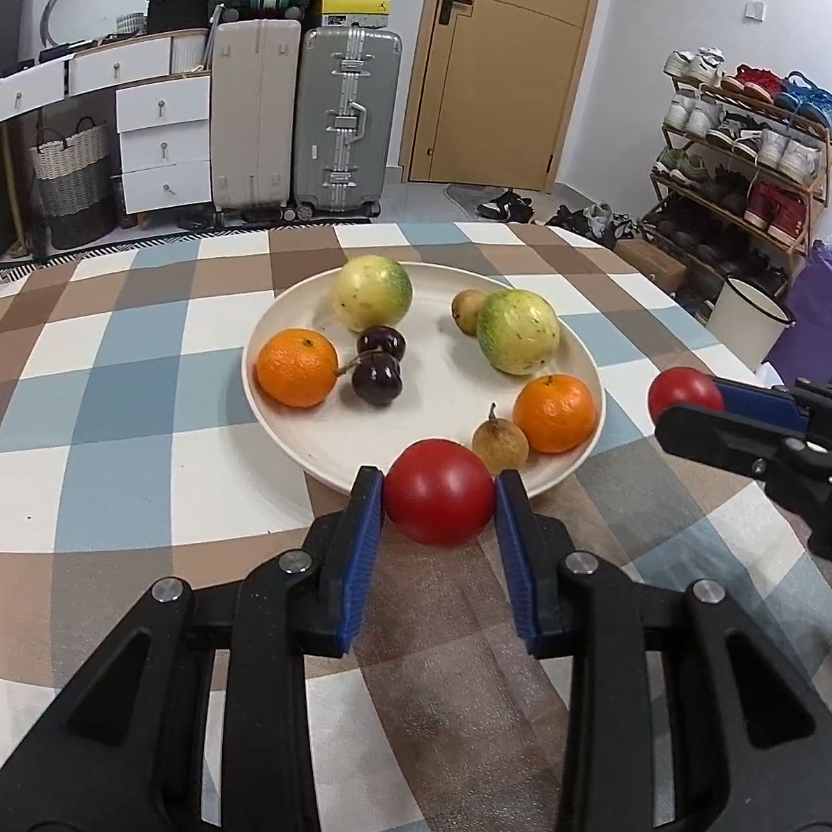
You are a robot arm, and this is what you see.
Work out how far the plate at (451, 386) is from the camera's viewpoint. About 9.7in from the camera.
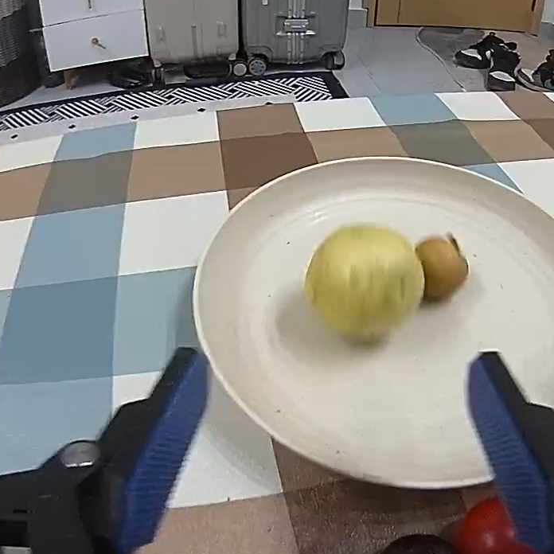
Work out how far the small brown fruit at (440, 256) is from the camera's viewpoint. About 9.0in from the camera.
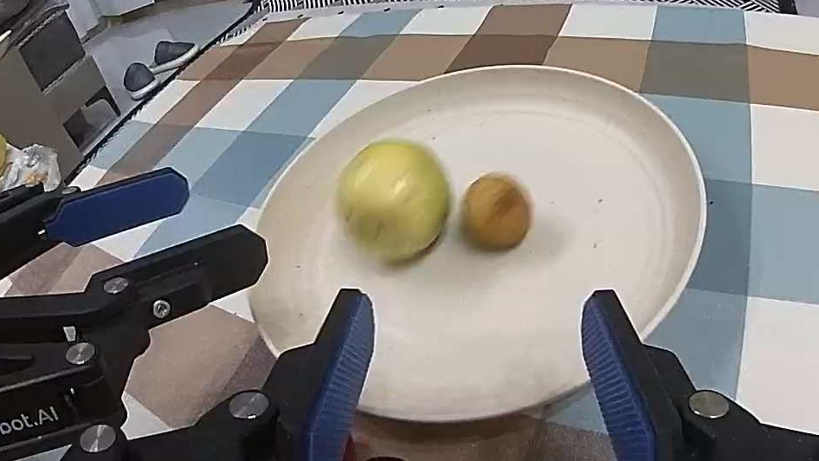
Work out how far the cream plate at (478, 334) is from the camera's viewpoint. About 7.7in from the camera.
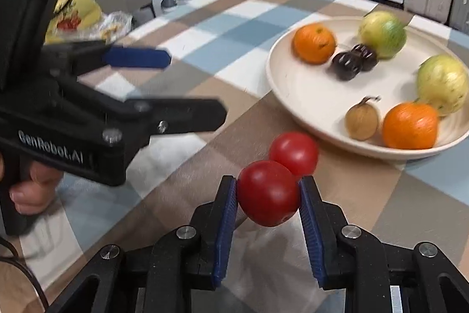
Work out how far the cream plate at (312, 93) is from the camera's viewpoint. About 8.7in from the camera.
